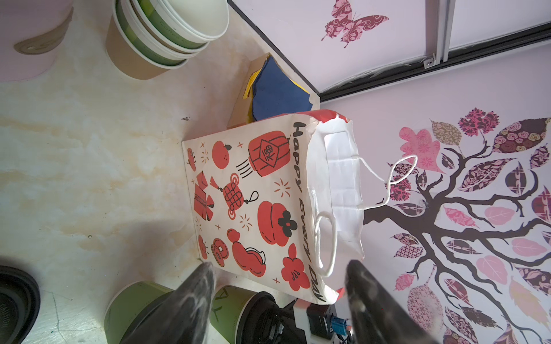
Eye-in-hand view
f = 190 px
For the bag, the width is 28.8 cm.
The z-distance from the camera to the bag is 23.6 cm.
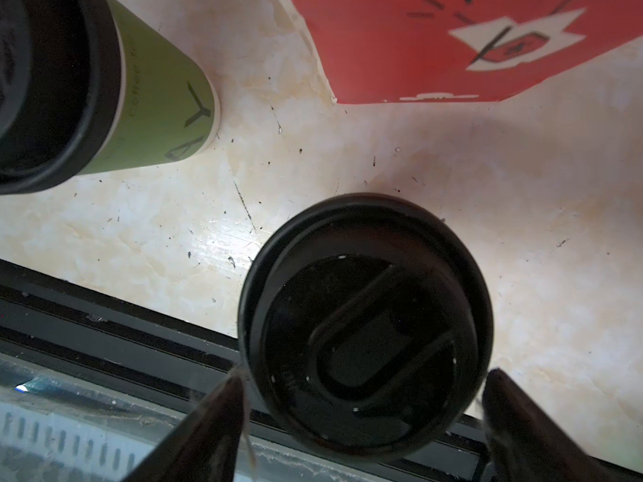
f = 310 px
For the black sip lid @ [366, 314], the width is 8.0 cm.
The z-distance from the camera to the black sip lid @ [366, 314] is 9.5 cm.
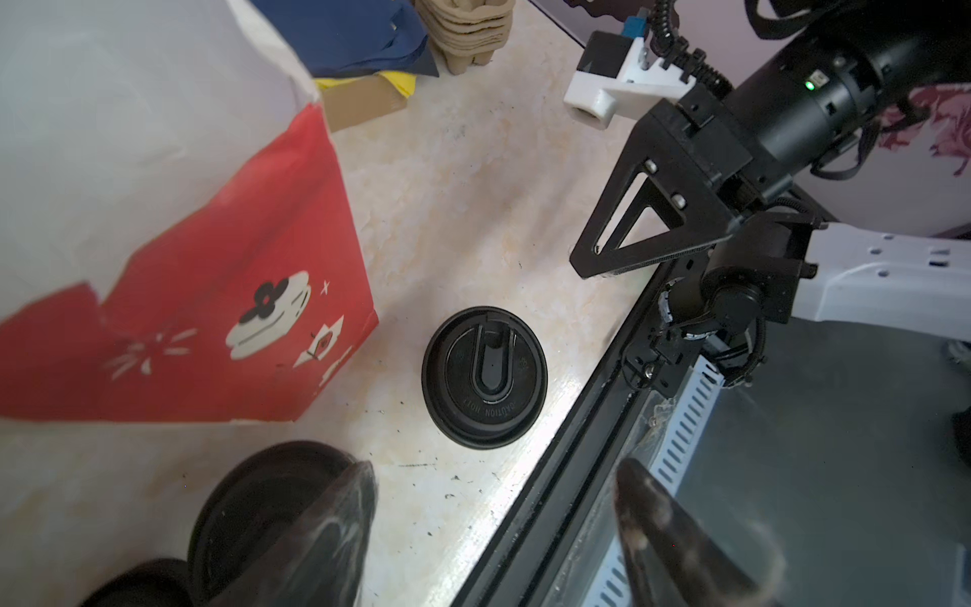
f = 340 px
For the black lid @ [483, 367], the width is 8.5 cm.
The z-distance from the camera to the black lid @ [483, 367] is 22.3 cm.
